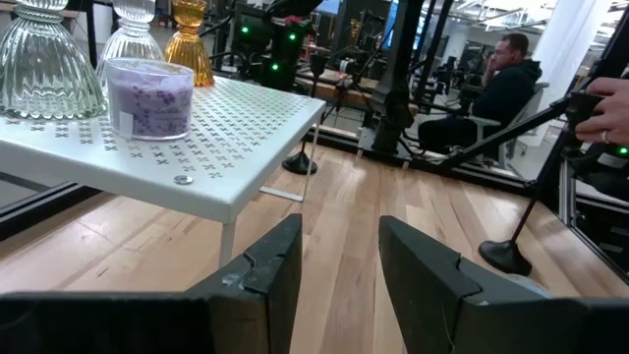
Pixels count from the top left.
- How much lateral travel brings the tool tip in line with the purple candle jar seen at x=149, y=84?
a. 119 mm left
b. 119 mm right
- a. 119 mm left
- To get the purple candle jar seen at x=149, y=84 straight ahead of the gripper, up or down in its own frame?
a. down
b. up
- b. up
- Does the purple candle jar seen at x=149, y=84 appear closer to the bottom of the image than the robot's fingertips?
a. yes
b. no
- b. no
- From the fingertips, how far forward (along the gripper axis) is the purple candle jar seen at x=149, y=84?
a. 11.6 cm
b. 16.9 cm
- a. 11.6 cm
